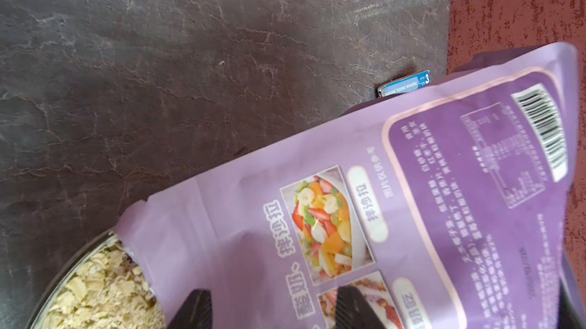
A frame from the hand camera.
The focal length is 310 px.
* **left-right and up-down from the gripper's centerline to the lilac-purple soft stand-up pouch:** 2.2 inches right, 0.1 inches up
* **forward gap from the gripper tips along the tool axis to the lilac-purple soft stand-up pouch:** 1.6 inches
